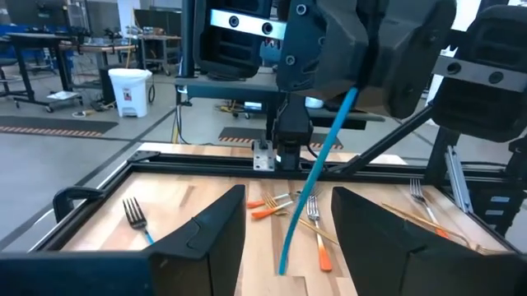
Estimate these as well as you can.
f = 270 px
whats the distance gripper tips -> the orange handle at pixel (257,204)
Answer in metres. 0.427
